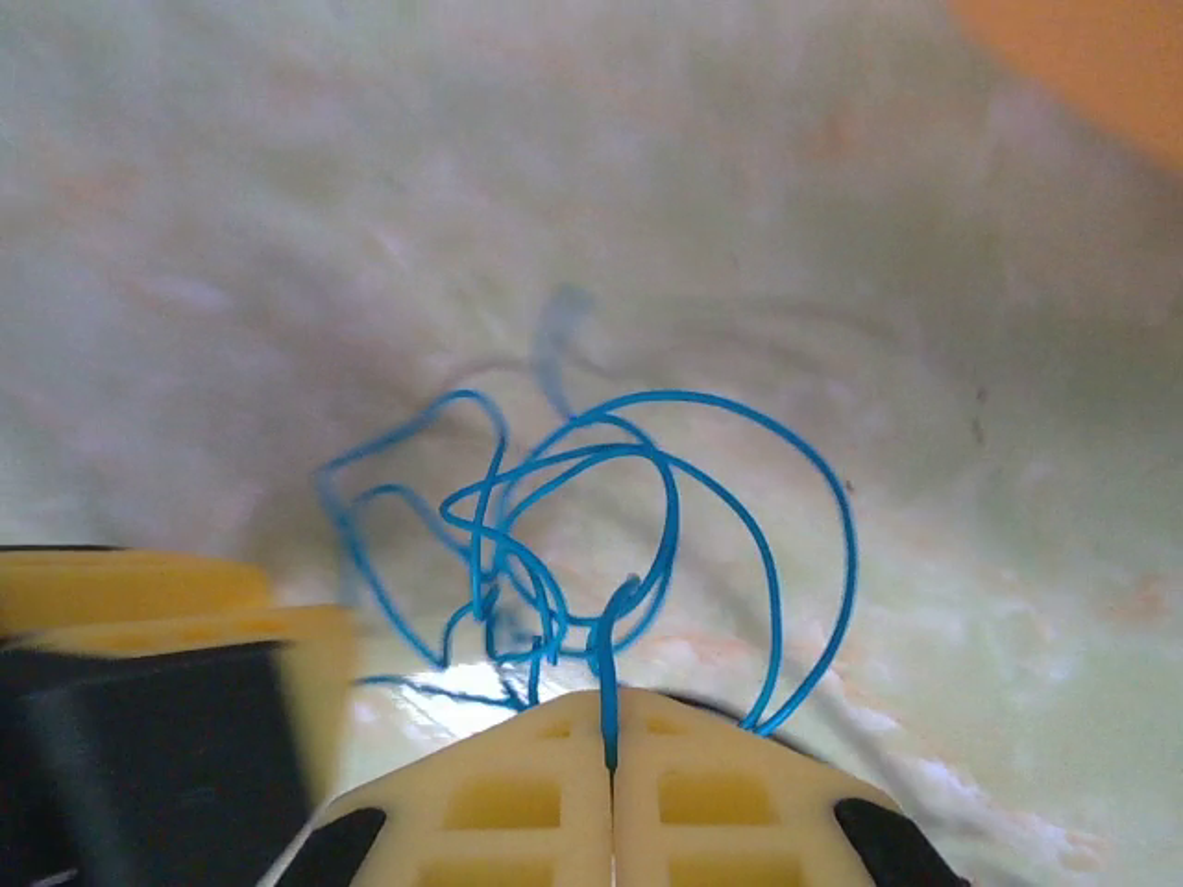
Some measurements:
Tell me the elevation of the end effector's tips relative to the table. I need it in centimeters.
The drop is 8.5 cm.
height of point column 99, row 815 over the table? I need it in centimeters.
Its height is 9.2 cm.
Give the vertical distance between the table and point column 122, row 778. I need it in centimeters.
Its height is 9.0 cm.
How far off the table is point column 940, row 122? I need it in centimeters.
Its height is 0.0 cm.
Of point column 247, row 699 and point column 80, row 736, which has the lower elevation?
It's point column 247, row 699.
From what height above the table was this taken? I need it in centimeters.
It's 17.4 cm up.
